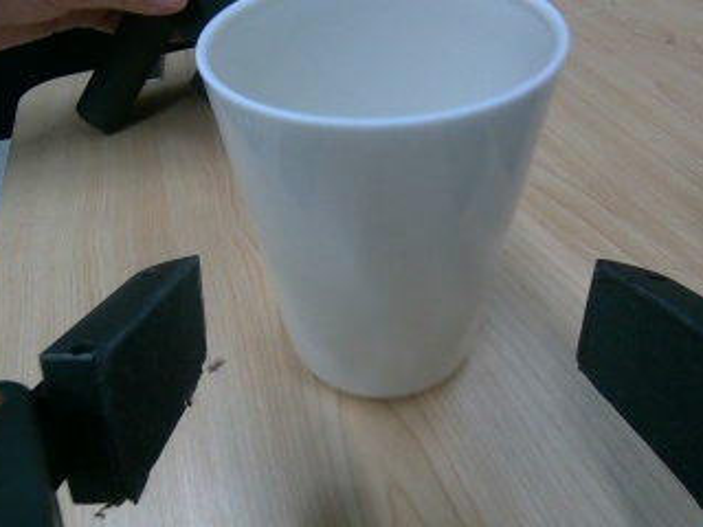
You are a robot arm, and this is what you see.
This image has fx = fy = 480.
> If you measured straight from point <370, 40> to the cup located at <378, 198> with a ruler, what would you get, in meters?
0.066
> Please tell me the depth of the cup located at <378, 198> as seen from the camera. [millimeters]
85
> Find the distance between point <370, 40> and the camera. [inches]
5.1
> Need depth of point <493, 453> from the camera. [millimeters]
138
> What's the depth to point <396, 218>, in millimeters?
89
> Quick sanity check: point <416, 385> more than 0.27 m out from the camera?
no
